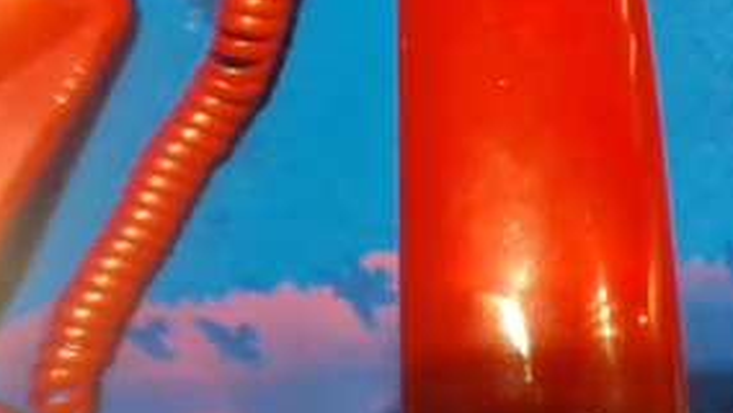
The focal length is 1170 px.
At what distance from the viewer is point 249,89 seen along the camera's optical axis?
0.274 metres

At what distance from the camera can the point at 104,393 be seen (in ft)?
0.928

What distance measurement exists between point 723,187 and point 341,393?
0.349ft

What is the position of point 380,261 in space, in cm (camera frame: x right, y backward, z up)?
(0.3, -28.7, -1.4)

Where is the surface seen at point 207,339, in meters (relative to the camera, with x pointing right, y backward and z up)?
(-0.039, -0.284, -0.032)

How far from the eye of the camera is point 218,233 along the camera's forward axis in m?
0.284

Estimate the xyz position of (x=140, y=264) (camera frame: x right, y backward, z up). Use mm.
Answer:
(-54, -276, -14)

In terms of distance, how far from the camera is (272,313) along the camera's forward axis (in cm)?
28.5

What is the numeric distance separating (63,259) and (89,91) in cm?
4.1

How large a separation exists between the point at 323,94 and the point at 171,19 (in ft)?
0.134

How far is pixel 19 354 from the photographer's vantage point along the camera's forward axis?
28.1 cm

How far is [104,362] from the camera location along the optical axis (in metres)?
0.279

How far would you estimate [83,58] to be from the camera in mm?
261

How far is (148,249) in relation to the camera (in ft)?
0.904

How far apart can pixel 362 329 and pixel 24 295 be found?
82mm

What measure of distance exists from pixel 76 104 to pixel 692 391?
0.163 m

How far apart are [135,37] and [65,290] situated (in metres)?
0.063

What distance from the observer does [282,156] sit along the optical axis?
285 mm
